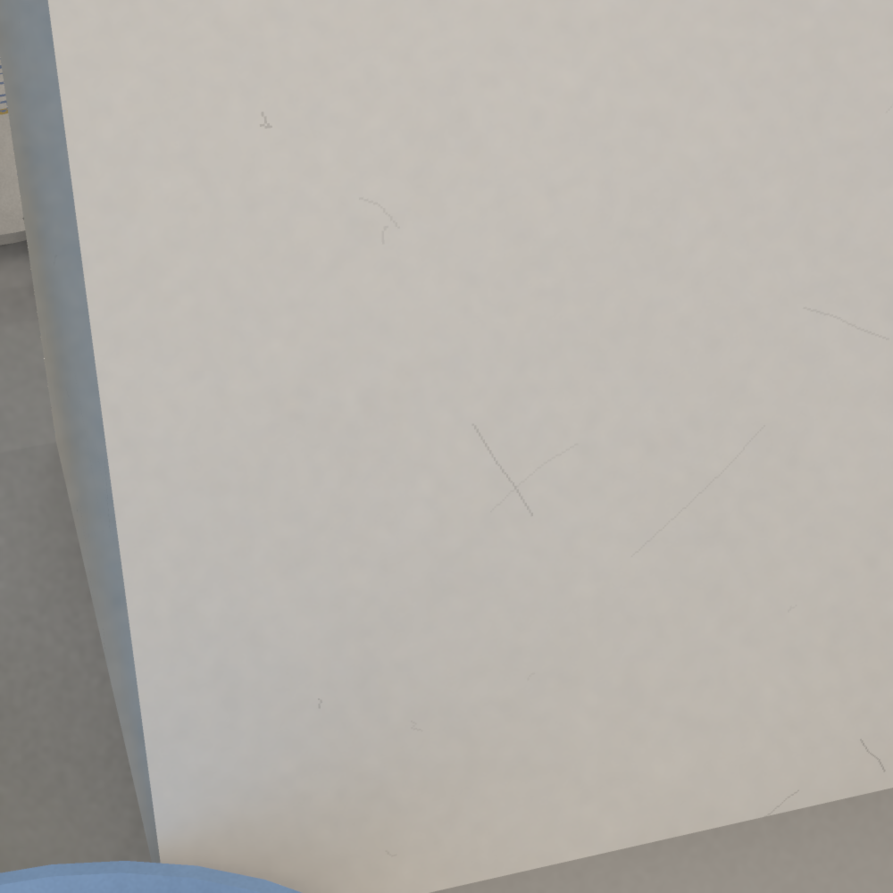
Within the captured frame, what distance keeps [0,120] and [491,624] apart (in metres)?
0.350

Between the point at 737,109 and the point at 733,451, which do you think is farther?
the point at 733,451

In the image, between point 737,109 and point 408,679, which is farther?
point 408,679

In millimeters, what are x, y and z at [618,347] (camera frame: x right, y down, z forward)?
(28, -16, 288)

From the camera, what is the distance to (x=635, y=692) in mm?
322

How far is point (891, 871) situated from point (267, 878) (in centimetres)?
11.5

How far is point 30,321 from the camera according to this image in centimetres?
55.7

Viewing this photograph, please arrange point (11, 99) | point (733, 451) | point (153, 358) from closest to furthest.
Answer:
point (153, 358) < point (733, 451) < point (11, 99)

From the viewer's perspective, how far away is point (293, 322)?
0.882 ft

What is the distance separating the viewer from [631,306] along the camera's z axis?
0.285 meters

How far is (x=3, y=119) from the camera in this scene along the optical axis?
0.588 meters

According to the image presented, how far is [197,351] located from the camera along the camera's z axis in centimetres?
26.7

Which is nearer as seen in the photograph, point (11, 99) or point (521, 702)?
point (521, 702)

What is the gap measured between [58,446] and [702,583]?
0.717 ft

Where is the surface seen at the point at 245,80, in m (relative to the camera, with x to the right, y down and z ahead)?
(-0.028, -0.051, 0.250)

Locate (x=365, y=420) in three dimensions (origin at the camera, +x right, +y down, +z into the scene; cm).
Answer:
(-1.3, -0.4, 28.0)

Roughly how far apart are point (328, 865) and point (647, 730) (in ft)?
0.206

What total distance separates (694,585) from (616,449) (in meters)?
0.034

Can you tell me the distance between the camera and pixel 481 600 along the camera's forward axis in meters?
0.303

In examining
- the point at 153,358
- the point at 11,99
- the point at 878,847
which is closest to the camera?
the point at 153,358

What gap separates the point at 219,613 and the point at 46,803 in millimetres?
90

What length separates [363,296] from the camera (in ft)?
0.887

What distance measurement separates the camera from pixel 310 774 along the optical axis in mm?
309
